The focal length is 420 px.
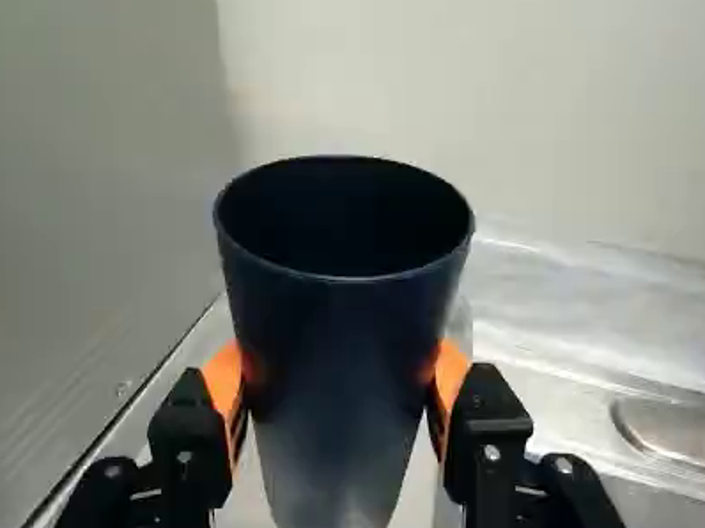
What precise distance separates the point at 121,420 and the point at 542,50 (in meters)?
0.400

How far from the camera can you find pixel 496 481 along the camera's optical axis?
0.116 m

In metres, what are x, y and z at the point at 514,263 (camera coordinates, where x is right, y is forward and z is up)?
(0.144, 0.386, 0.000)

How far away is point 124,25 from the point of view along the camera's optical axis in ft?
0.738

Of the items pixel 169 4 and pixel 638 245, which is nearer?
pixel 169 4

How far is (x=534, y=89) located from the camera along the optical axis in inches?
13.08

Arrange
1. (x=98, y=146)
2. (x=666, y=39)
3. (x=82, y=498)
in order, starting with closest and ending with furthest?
(x=82, y=498), (x=98, y=146), (x=666, y=39)

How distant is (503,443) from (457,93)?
0.973 feet

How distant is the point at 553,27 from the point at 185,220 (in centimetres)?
30.0

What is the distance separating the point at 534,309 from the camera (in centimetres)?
40.2

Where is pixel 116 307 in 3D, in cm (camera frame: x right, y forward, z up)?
(-15.0, 26.2, -2.8)

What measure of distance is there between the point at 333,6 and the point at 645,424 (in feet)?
1.342

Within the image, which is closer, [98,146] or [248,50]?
[98,146]

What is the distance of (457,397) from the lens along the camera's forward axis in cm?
13.3

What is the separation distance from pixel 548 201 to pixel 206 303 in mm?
312

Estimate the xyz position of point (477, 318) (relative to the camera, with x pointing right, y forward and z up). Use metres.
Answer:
(0.121, 0.420, -0.053)

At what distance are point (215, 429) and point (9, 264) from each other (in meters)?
0.144

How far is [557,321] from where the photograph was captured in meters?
0.401

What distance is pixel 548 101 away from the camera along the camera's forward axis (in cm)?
33.4

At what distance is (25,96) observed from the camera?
0.182 metres

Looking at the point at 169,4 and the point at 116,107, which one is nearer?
the point at 116,107

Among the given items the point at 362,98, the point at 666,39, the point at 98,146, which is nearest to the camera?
the point at 98,146

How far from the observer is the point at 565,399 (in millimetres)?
359
